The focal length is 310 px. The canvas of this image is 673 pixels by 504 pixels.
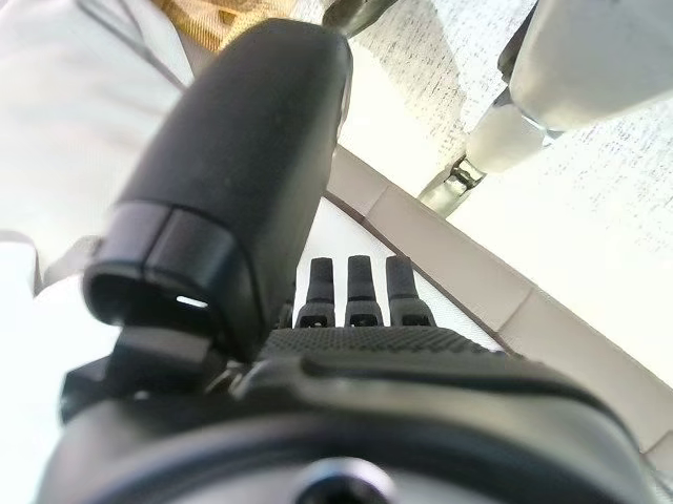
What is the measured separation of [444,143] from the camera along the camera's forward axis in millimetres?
572

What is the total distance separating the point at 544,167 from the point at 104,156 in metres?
0.651

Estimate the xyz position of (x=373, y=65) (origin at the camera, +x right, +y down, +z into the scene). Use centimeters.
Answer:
(11.4, -33.8, 58.2)

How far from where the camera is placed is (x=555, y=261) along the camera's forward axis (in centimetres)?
54.6

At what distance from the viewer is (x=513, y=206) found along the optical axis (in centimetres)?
55.0

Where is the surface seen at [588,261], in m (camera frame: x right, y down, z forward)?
(0.464, 0.019, 0.531)

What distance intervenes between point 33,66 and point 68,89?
0.062 meters

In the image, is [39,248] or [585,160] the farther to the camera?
[585,160]

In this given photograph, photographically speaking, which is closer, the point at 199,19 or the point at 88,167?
the point at 88,167

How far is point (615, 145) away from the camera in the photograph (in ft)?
1.622

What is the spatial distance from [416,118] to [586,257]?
14.63 inches

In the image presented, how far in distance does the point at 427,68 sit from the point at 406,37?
0.219ft

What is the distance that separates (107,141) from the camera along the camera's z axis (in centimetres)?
39.3

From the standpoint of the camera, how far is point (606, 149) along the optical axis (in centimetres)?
49.9

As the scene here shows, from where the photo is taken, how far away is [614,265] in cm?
52.1

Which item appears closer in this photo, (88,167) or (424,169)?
(88,167)

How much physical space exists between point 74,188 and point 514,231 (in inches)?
25.77

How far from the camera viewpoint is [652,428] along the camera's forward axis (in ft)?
1.369

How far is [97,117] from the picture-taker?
40.5 centimetres

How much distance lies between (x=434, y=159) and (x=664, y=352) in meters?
0.504

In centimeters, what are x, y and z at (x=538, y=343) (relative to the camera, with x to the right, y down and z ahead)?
(32.7, 13.5, 45.7)
